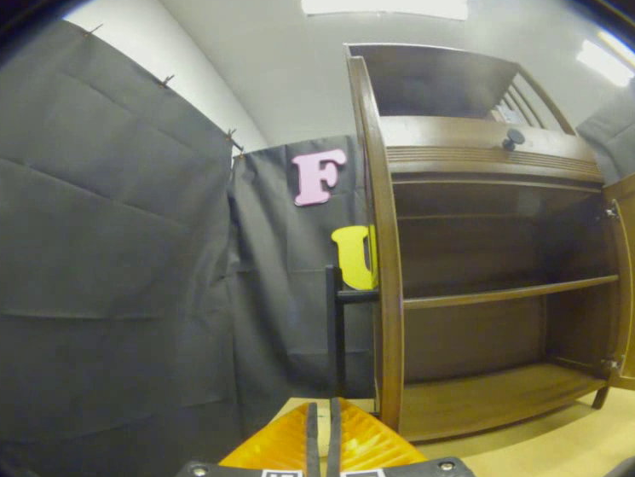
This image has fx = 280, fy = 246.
depth at point [338, 153] (centimetres) = 54
range to point [300, 192] (centimetres) = 53
depth of point [286, 157] (centimetres) = 56
point [291, 149] distance from point [338, 153] (centimetres) = 10
point [316, 189] camera range (centimetres) = 53
range to point [254, 153] (centimetres) = 57
